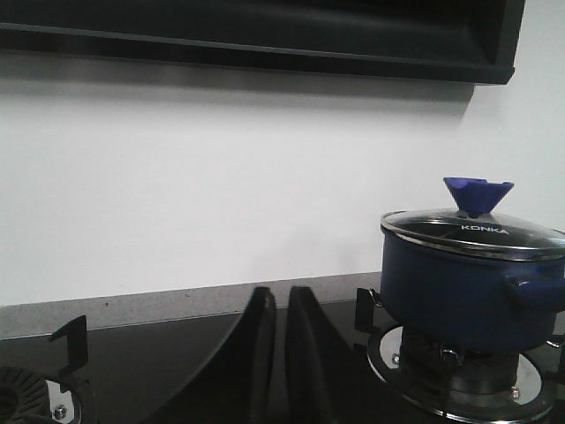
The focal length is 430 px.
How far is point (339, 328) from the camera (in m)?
0.526
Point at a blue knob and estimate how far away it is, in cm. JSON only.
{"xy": [478, 196], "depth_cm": 40.5}
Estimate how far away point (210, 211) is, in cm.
61.0
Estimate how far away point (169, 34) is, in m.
0.505
